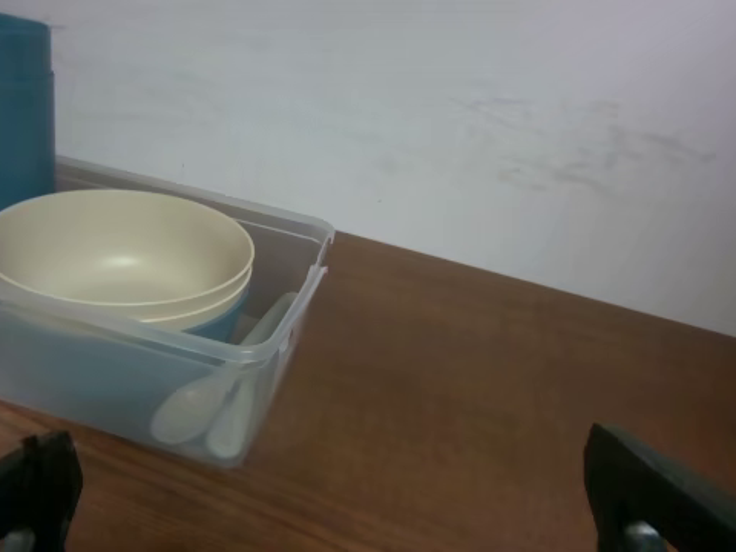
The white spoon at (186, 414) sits 19.6 cm from the gripper's fingertips.
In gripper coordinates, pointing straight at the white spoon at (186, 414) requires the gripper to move down.
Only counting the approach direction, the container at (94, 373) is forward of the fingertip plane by 14.9 cm.
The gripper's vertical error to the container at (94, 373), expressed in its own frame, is 8.9 cm down.
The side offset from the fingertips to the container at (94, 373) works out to 12.3 cm left.
